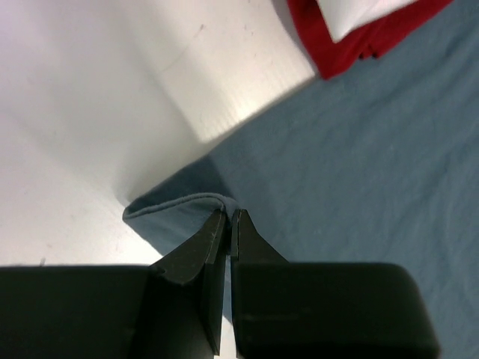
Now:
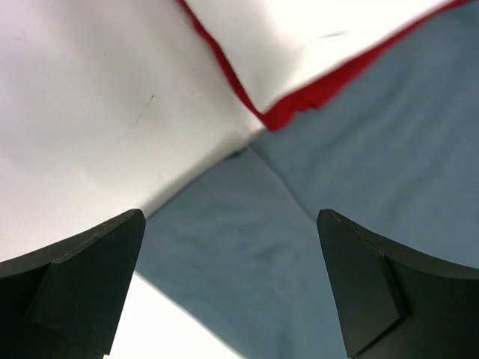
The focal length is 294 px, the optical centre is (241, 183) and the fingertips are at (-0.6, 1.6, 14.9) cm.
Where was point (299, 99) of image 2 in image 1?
[366, 38]
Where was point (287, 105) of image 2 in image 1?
[351, 45]
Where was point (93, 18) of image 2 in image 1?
out of view
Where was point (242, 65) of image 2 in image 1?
out of view
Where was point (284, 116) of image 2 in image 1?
[343, 60]
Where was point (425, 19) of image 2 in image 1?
out of view
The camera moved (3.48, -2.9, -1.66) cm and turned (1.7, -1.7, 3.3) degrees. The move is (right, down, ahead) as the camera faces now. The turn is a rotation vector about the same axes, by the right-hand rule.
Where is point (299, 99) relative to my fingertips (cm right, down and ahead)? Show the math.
Same point in image 1: (366, 38)
Lens distortion: small
Corrected for the turn = (366, 38) rotated by (-1.7, 1.7, -3.3) degrees = (366, 40)
Shift in x = 366 - 299 = 67 px
Pixels from centre = 366 - 241 = 125 px
Depth = (focal length · move right - pixels from centre · move ahead) / shift = (294 · 3.48 - 125 · (-1.66)) / 67 = (1023.12 - (-207.5)) / 67 = 1230.62 / 67 = 18.4 cm
Right of the camera = (x - centre x) · depth / focal length = (299 - 241) · 18.4 / 294 = 3.6 cm
Down from the camera = (y - centre y) · depth / focal length = (99 - 183) · 18.4 / 294 = -5.3 cm
From the fingertips = (right, down, depth) - fingertips = (3.6, -5.3, 18.4) - (-0.6, 1.6, 14.9) = (4.2, -6.9, 3.5) cm
Would closing now pinch that exact spot? no
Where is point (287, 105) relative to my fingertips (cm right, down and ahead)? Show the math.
Same point in image 1: (351, 45)
Lens distortion: small
Corrected for the turn = (351, 45) rotated by (-1.7, 1.7, -3.3) degrees = (352, 48)
Shift in x = 352 - 287 = 65 px
Pixels from centre = 352 - 241 = 111 px
Depth = (focal length · move right - pixels from centre · move ahead) / shift = (294 · 3.48 - 111 · (-1.66)) / 65 = (1023.12 - (-184.26)) / 65 = 1207.38 / 65 = 18.6 cm
Right of the camera = (x - centre x) · depth / focal length = (287 - 241) · 18.6 / 294 = 2.9 cm
Down from the camera = (y - centre y) · depth / focal length = (105 - 183) · 18.6 / 294 = -4.9 cm
From the fingertips = (right, down, depth) - fingertips = (2.9, -4.9, 18.6) - (-0.6, 1.6, 14.9) = (3.5, -6.5, 3.7) cm
Would closing now pinch that exact spot? no
